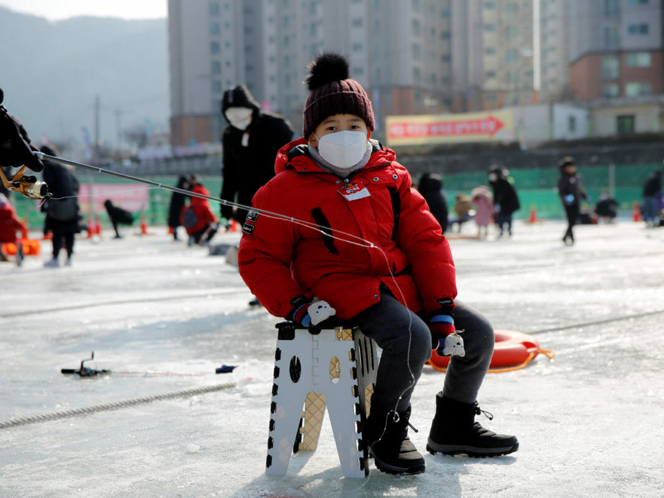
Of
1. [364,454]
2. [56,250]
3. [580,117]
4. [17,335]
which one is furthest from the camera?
[580,117]

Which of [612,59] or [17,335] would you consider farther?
[612,59]

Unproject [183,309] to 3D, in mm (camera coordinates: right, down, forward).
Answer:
(-1269, 512, 6914)

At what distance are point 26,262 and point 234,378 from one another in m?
10.4

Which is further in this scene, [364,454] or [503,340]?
[503,340]

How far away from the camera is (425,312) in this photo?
276 centimetres

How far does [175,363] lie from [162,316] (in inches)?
77.9

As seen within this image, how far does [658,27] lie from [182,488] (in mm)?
71689

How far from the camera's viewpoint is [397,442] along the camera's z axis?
2643 millimetres

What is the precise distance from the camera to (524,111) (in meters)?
52.8

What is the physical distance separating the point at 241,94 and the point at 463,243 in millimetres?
10427

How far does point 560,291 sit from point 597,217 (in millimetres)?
17966

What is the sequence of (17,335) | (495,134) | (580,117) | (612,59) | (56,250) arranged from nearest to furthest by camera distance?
(17,335) → (56,250) → (495,134) → (580,117) → (612,59)

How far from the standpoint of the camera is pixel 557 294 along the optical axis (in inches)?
289

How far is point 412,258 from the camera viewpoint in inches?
110

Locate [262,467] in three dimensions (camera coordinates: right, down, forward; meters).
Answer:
(-0.23, 0.73, 2.72)

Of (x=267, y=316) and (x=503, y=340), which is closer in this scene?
(x=503, y=340)

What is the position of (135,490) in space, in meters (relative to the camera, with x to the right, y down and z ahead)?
(-0.61, 0.75, 2.52)

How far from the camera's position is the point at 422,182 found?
13409 mm

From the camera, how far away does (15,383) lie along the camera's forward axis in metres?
4.16

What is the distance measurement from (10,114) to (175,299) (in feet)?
16.3

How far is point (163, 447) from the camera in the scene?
297cm

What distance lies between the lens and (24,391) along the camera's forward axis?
13.0ft
